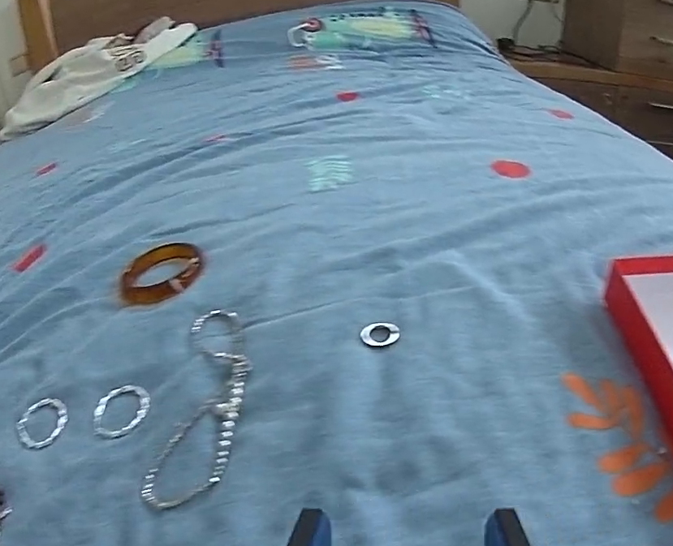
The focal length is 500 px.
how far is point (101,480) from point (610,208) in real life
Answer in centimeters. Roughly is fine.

49

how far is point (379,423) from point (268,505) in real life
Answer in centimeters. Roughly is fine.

8

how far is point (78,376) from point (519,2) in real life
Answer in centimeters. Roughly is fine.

197

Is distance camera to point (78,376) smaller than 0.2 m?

Nope.

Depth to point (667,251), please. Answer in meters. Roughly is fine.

0.38

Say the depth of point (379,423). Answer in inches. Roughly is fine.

10

